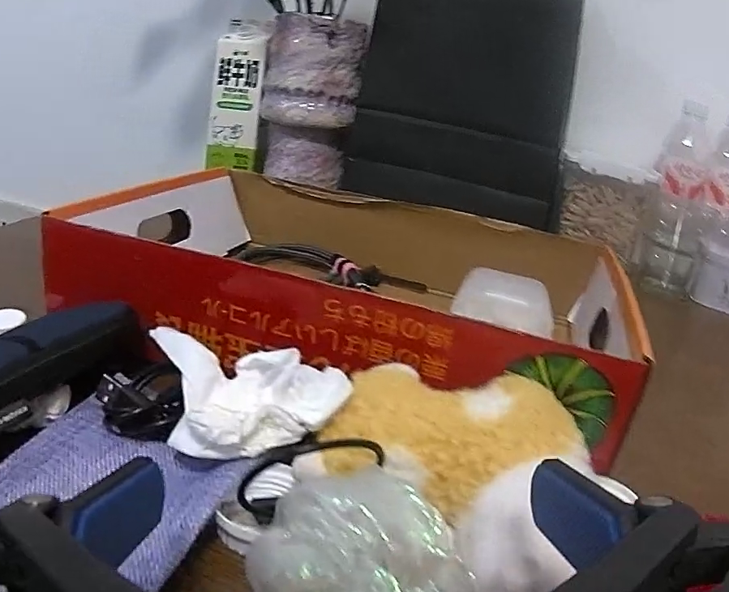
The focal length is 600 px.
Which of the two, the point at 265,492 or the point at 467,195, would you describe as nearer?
the point at 265,492

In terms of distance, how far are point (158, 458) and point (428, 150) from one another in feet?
1.843

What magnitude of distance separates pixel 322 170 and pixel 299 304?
0.541 meters

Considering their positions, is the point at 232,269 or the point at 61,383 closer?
the point at 61,383

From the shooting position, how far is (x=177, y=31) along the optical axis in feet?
2.997

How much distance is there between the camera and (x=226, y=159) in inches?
32.61

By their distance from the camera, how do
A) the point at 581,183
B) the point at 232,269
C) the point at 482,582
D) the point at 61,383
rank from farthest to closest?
the point at 581,183 > the point at 232,269 > the point at 61,383 > the point at 482,582

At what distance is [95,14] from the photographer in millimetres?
962

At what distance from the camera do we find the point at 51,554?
6.7 cm

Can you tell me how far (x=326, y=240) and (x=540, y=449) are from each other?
0.338m

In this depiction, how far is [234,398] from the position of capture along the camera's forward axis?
0.226 m

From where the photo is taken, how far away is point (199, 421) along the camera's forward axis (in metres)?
0.219

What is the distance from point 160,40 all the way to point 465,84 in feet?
1.857

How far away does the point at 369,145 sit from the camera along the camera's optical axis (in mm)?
735

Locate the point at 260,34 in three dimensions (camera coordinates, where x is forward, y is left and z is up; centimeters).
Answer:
(77.8, 14.3, 36.6)

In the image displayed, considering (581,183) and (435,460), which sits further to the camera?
(581,183)

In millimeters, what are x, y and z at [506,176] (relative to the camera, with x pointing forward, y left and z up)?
(681, -165, 139)

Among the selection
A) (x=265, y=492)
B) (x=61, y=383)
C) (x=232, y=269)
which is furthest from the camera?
(x=232, y=269)

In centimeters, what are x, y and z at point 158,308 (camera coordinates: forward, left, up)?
(30.2, 10.7, -0.6)

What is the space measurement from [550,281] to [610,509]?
383 mm

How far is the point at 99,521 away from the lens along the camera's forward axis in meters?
0.097

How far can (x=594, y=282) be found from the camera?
43.7 centimetres

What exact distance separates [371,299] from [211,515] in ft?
0.381
